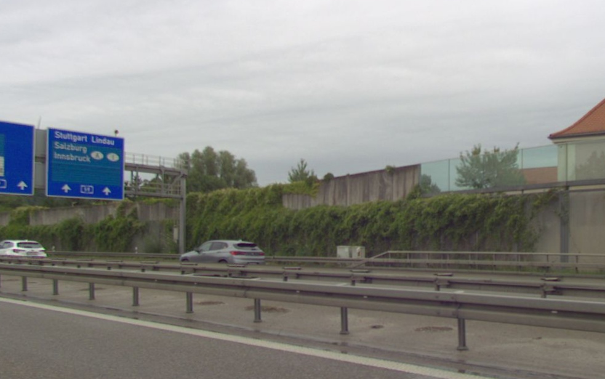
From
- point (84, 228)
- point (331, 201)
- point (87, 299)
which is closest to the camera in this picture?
point (87, 299)

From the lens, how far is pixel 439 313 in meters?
7.16

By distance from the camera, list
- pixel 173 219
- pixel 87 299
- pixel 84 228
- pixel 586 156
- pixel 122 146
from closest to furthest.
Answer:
1. pixel 87 299
2. pixel 586 156
3. pixel 122 146
4. pixel 173 219
5. pixel 84 228

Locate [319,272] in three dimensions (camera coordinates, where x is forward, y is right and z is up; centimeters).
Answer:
(1330, 40, -175)

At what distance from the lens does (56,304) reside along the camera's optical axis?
1367 cm

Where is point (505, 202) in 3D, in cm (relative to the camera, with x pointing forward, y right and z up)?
(2990, 1018, -62)

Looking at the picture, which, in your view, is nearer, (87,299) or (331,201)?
(87,299)

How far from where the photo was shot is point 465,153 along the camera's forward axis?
44.9 m

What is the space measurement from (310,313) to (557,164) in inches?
950

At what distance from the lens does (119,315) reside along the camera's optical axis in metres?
11.8

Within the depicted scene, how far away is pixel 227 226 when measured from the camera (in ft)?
187

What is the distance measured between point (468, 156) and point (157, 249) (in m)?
37.2

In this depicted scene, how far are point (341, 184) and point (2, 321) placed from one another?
3302cm

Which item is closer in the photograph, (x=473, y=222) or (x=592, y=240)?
(x=592, y=240)

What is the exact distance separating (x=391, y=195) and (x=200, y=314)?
91.7ft

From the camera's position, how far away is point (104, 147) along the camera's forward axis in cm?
5754

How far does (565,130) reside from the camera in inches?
1232

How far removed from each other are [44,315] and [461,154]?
37340mm

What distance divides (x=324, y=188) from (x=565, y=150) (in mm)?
18849

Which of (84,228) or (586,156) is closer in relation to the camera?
(586,156)

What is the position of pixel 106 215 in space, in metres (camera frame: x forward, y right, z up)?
(77.28, -23.68, -3.25)

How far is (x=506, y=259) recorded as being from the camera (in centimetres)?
2996

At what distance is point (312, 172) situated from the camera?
56.2 meters
